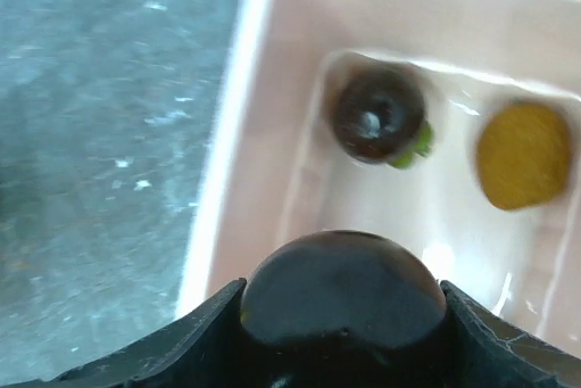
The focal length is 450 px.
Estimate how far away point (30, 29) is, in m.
0.36
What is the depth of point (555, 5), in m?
0.19
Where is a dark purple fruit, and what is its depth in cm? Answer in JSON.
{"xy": [378, 115], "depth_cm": 27.9}
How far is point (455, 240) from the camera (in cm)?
33.3
